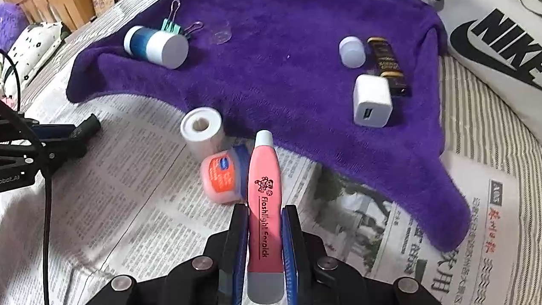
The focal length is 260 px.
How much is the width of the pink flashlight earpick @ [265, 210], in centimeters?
About 1.4 centimeters.
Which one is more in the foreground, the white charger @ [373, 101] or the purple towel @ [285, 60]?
The closer one is the white charger.
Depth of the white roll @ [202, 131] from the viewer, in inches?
About 7.1 inches from the camera.
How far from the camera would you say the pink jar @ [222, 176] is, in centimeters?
Depth: 16.1 centimeters.
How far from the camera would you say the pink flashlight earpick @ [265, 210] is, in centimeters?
Its depth is about 11.8 centimeters.
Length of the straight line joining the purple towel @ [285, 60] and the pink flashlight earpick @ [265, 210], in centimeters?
I get 16.5 centimeters.
